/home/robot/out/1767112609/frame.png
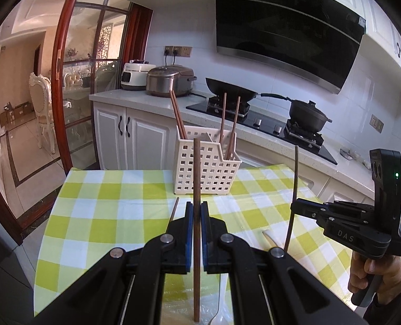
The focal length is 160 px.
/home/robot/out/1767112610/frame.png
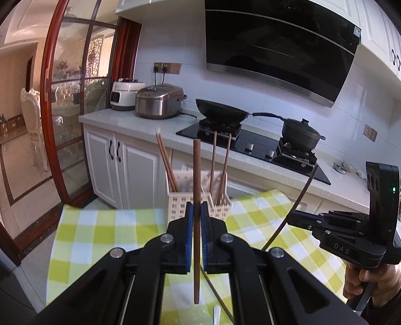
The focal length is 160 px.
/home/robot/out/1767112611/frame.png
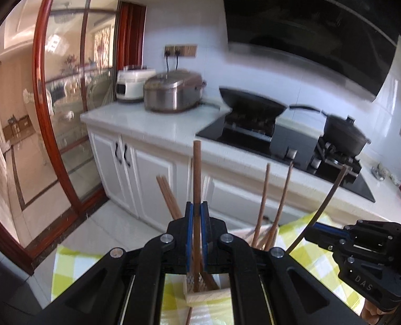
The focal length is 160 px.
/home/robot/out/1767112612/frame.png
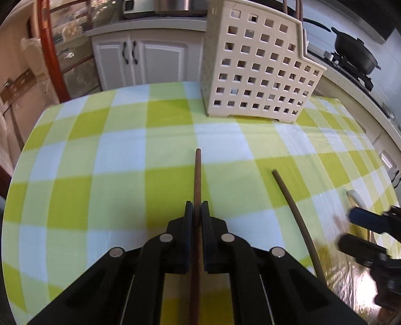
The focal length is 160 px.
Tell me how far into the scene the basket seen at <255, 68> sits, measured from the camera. around 5.8 inches
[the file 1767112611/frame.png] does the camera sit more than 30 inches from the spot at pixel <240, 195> no
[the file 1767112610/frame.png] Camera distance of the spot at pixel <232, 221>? around 17.7 inches
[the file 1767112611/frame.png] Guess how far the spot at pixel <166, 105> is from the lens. around 29.3 inches
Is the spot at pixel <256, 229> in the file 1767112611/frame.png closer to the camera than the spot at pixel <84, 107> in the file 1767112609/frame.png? yes
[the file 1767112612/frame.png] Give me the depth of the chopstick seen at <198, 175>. around 5.8 inches
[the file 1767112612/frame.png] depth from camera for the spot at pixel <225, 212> around 5.2 inches
